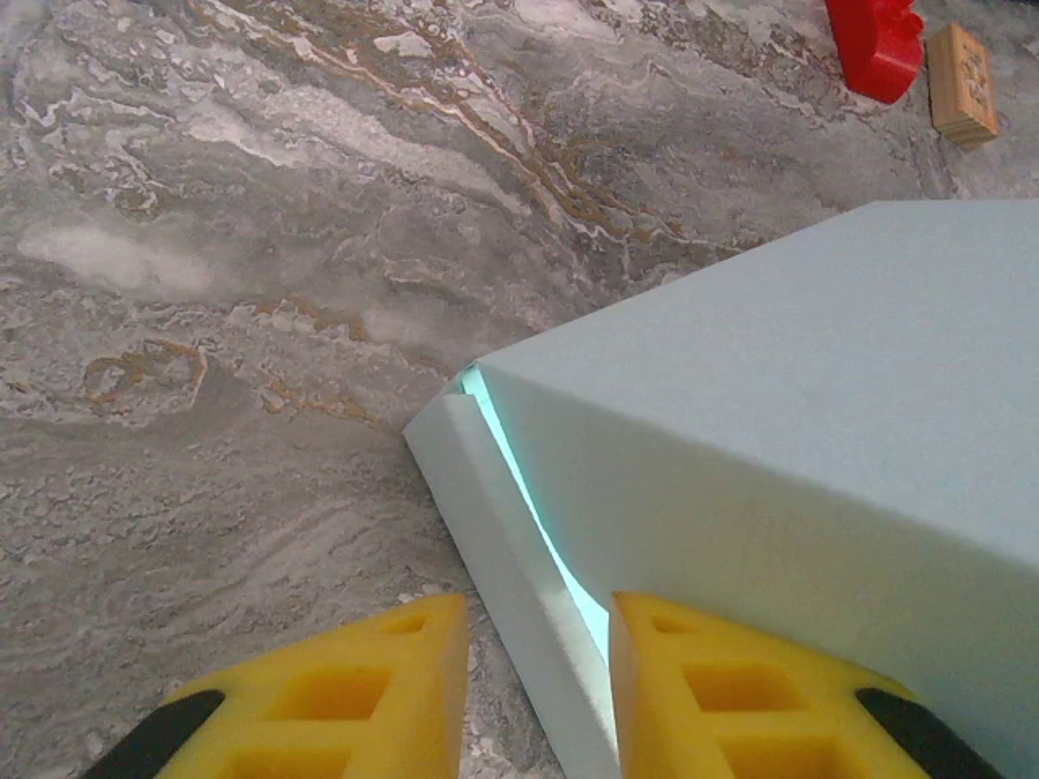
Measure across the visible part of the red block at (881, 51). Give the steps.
True size ≈ 3.6 cm
Endpoints: (838, 51), (922, 51)
Size in pixels = 922 − 838 = 84 px
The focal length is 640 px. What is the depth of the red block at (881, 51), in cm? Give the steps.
Depth = focal length × true size / size in pixels = 640 × 3.6 / 84 = 27.4 cm
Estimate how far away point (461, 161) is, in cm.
17.7
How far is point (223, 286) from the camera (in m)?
0.139
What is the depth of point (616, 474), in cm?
9.2
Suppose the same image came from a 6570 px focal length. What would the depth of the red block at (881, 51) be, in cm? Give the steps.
Depth = focal length × true size / size in pixels = 6570 × 3.6 / 84 = 281.6 cm
